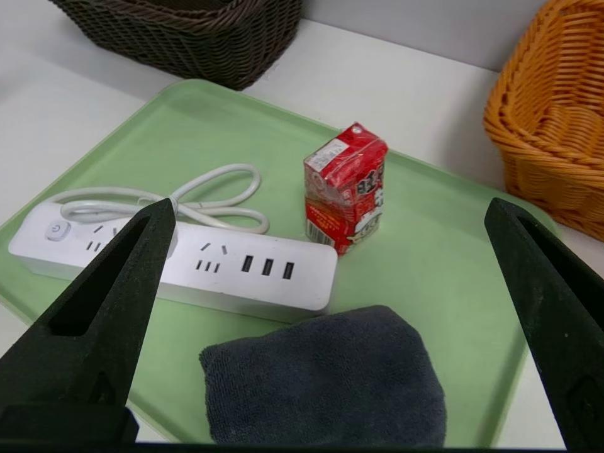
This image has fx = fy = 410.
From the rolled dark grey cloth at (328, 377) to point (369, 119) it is 260 millimeters.
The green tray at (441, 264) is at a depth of 298 millimeters.
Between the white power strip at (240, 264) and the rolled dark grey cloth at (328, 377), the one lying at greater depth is the white power strip.
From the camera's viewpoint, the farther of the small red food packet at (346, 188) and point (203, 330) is point (203, 330).
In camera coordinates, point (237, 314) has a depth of 284 millimeters.
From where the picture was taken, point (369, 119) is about 390 millimeters away.
